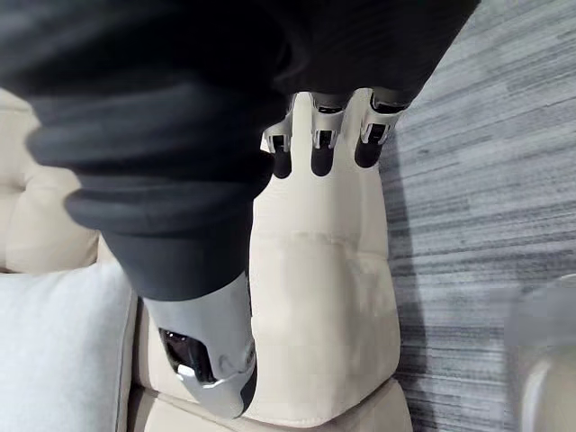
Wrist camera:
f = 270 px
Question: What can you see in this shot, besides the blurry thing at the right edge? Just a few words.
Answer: robot hand, sofa, cushion, floor

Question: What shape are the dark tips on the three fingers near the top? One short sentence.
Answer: They are narrow with rounded ends.

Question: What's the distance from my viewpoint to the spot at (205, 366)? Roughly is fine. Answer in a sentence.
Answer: The distance between the lens and the spot at (205, 366) is 74 mm.

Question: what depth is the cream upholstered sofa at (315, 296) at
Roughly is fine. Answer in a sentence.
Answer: Seen from the camera, the cream upholstered sofa at (315, 296) lies at a depth of 358 mm.

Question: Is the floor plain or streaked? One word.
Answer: Streaked

